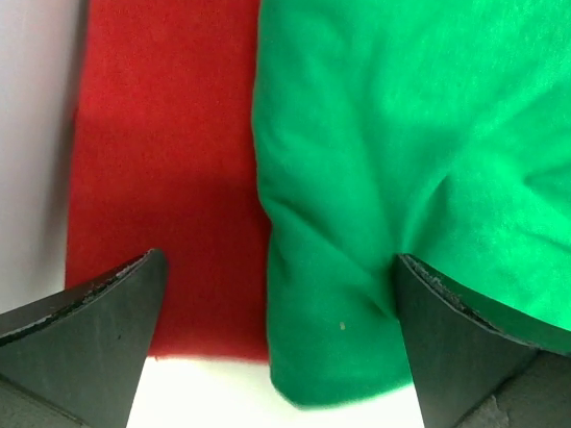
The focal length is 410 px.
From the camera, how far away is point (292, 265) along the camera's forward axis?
14.6cm

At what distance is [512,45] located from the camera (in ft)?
0.516

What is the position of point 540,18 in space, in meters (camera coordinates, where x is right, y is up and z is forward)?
(0.101, 0.078, 0.157)

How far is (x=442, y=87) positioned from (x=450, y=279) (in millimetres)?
80

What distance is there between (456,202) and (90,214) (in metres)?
0.135

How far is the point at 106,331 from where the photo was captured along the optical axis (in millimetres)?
104

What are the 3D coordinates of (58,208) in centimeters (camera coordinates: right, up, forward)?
(-8.8, 0.2, 15.9)

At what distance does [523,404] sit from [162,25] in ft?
0.528

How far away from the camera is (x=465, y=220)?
0.151m

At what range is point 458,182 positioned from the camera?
152mm

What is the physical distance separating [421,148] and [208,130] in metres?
0.080

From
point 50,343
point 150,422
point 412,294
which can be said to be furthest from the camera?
point 150,422

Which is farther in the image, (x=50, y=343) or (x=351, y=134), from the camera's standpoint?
(x=351, y=134)

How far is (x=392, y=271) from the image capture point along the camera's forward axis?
0.494ft

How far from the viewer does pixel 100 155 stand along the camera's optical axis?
150mm

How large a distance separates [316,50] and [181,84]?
0.052m

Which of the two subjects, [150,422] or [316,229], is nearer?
[316,229]

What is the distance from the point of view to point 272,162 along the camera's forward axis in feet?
0.481

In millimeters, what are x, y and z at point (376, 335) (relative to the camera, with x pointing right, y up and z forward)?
(33, -45, 149)

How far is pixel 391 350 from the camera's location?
0.150 meters

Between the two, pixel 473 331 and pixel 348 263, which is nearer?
pixel 473 331

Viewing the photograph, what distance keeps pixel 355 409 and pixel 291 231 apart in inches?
4.03

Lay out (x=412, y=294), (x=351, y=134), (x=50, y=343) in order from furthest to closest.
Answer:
(x=351, y=134), (x=412, y=294), (x=50, y=343)
